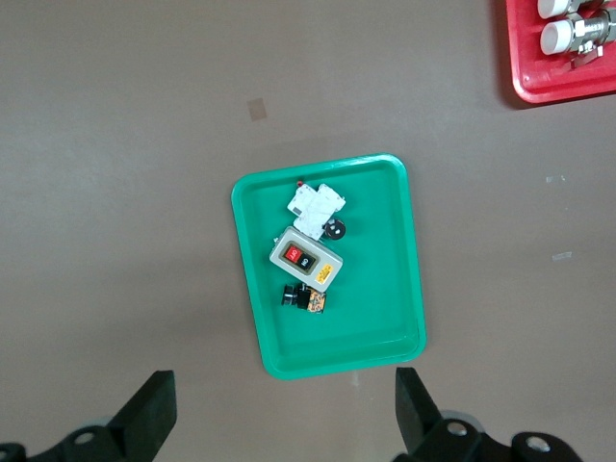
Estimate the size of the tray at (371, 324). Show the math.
True span: about 33.1 cm
Opposite edges: (315, 163), (348, 370)
Apparent span = sqrt((348 - 315)^2 + (370 - 163)^2) = 210 px
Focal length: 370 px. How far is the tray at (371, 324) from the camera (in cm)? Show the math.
Depth = focal length * true span / apparent span = 370 * 33.1 / 210 = 58.3 cm
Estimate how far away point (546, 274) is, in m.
0.606
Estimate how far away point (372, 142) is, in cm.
56.9
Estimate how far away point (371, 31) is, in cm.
54.4
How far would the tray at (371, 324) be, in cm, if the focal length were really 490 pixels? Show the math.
Depth = focal length * true span / apparent span = 490 * 33.1 / 210 = 77.2 cm
